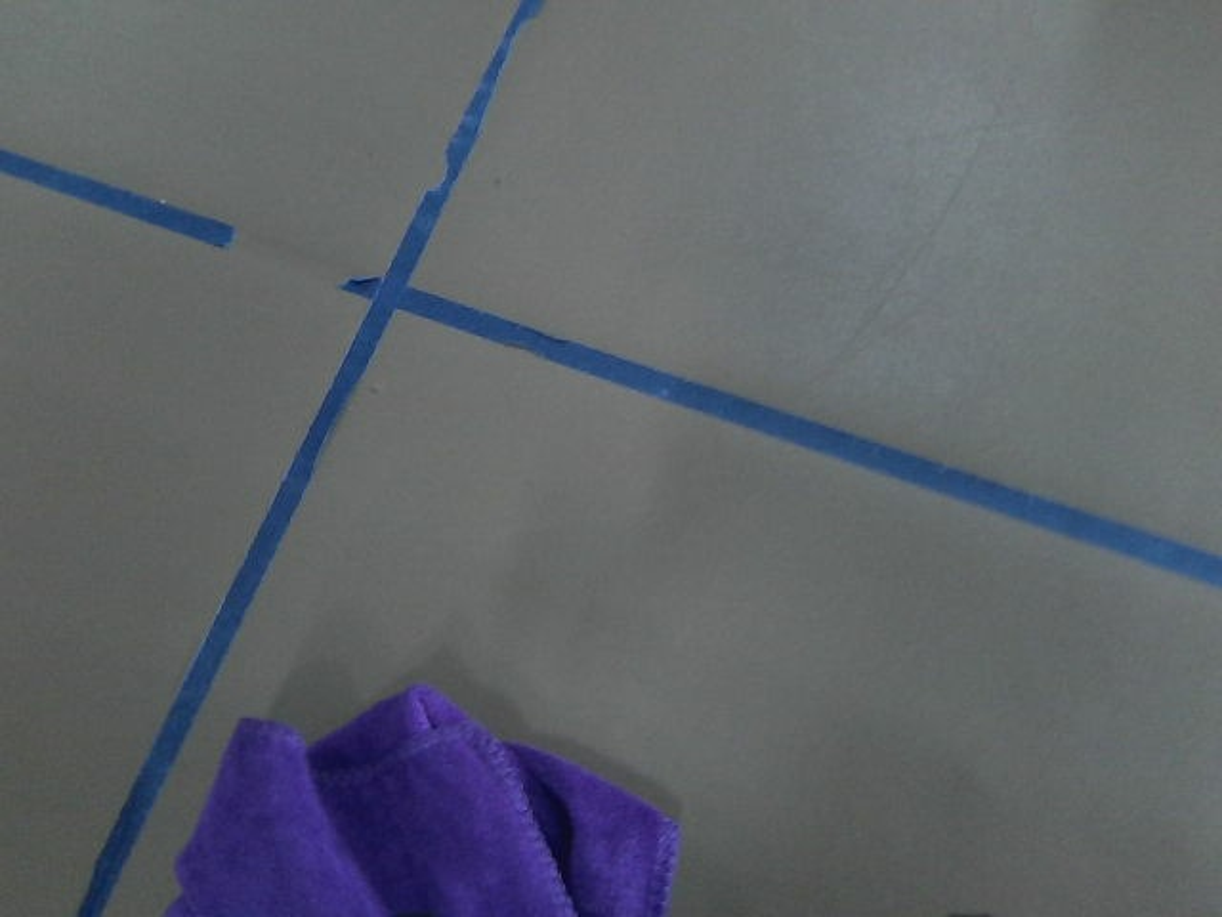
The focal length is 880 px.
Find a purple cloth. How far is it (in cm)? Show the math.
Pixel: (409, 812)
Edges: (209, 801), (640, 801)
Size in pixels = 640 - 209 = 431 px
Physical size ≈ 12.9 cm
Depth = focal length * physical size / size in pixels = 880 * 12.9 / 431 = 26.3 cm
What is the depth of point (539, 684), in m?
0.293
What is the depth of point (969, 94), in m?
0.333
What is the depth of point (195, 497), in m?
0.322
